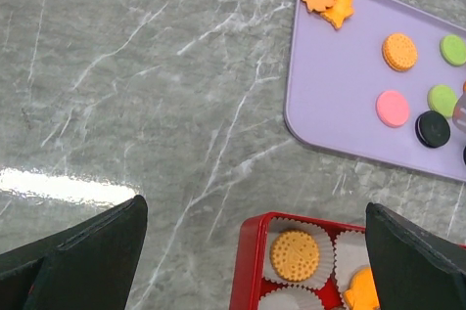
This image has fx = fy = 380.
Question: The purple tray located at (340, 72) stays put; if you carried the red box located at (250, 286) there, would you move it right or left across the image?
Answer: right

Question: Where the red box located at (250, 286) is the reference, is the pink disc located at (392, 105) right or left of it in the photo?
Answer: right

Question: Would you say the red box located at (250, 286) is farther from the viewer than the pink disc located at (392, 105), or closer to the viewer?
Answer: closer

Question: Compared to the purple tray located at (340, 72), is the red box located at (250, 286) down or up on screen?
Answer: down

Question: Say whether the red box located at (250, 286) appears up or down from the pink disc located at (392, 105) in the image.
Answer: down

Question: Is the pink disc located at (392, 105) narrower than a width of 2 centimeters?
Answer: no

